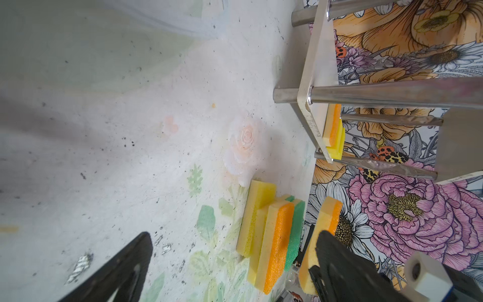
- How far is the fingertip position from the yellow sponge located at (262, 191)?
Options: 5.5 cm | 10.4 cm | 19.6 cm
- 19.6 cm
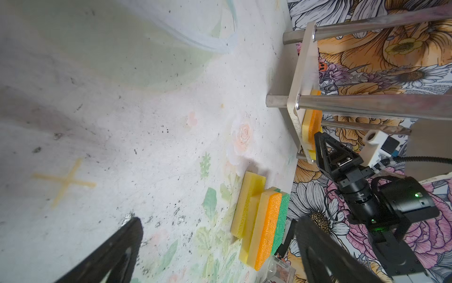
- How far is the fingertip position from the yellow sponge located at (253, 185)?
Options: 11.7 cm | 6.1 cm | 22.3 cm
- 22.3 cm
